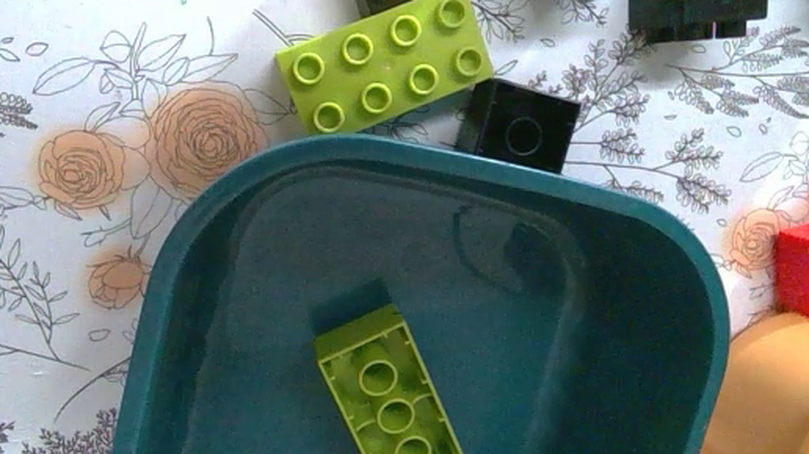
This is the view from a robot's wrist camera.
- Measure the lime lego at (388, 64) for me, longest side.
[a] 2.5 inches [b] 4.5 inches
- a
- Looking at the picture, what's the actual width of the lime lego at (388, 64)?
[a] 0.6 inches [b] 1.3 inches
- b
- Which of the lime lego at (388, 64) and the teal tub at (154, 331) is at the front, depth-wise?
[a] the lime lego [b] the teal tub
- b
